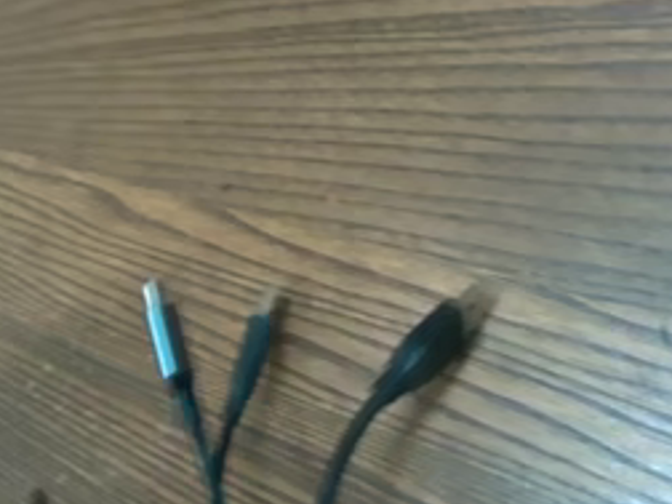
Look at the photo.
* **point x=497, y=164 depth estimate:** 11.4 inches
* **camera depth of point x=70, y=116:** 15.7 inches
* **point x=1, y=92/point x=577, y=377 farther from lens:** point x=1, y=92
